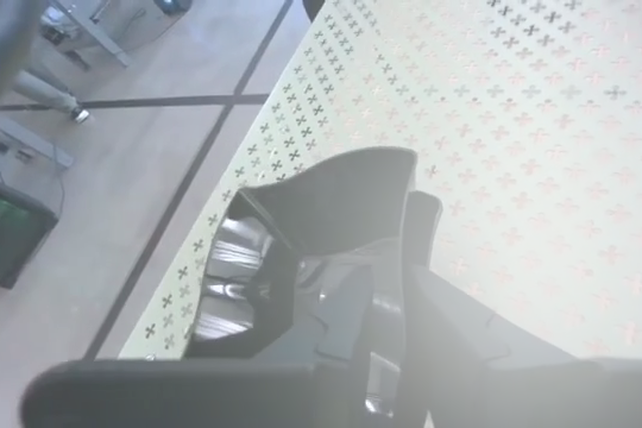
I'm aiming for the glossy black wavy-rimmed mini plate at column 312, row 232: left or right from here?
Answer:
left
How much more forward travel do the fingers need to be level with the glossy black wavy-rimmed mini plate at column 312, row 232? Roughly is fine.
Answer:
roughly 0.04 m
